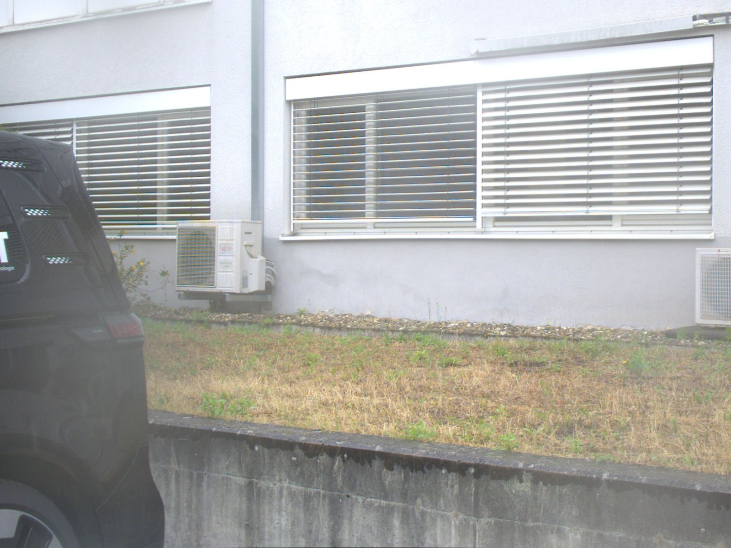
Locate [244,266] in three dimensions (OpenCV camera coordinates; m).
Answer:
(-1.06, -0.06, 13.62)

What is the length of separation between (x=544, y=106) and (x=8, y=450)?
26.1ft

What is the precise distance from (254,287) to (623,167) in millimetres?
3381

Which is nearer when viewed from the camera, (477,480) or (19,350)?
(19,350)

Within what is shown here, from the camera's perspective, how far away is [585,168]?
1187 cm

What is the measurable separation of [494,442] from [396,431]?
0.63 m

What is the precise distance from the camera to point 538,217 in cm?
1218

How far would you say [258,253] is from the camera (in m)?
13.6

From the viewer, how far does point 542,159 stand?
12219 mm

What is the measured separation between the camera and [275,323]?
13.1 metres

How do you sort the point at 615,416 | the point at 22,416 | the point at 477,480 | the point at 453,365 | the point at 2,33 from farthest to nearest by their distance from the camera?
the point at 2,33 > the point at 453,365 > the point at 615,416 > the point at 477,480 > the point at 22,416

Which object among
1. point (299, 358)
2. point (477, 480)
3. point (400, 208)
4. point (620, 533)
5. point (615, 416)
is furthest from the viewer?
point (400, 208)

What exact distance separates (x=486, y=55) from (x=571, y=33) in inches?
29.7

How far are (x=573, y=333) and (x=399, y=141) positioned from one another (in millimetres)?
2485

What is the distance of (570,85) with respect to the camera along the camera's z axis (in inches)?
472

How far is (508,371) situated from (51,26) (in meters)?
8.93

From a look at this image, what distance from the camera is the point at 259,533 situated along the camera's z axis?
6359 mm

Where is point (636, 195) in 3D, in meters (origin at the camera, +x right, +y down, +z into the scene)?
(2.00, -0.58, 11.61)

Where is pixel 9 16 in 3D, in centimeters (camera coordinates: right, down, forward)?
(-392, -282, 1717)

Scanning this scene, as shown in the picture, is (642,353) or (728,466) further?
(642,353)

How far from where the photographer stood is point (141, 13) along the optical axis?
15456mm

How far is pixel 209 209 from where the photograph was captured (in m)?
17.2

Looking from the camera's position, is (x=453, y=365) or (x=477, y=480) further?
(x=453, y=365)
